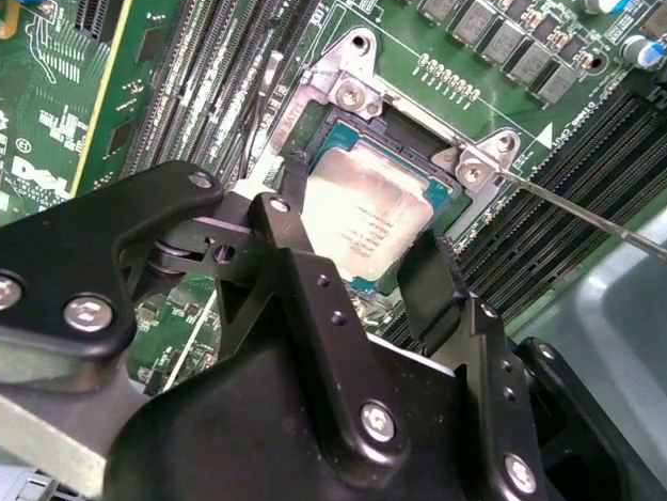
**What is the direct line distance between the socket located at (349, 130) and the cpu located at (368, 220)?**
1.2 inches.

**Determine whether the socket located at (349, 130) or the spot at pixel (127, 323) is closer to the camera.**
The spot at pixel (127, 323).

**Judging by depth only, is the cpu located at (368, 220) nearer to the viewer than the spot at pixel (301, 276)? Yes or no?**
No.

